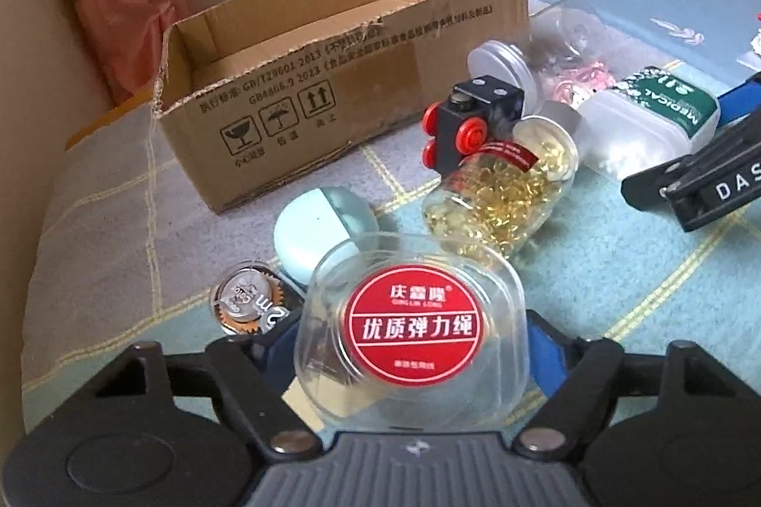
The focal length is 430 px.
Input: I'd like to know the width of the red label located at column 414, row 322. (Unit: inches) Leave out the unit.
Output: 1.6
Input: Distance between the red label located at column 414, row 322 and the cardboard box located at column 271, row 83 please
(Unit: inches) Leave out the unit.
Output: 6.1
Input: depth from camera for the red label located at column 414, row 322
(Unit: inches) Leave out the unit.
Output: 4.8
